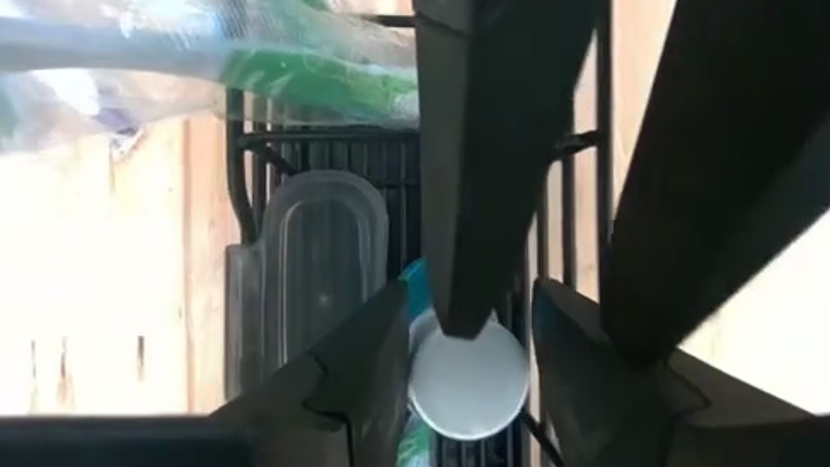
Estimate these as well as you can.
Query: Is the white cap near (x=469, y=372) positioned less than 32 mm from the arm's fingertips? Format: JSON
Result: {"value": true}
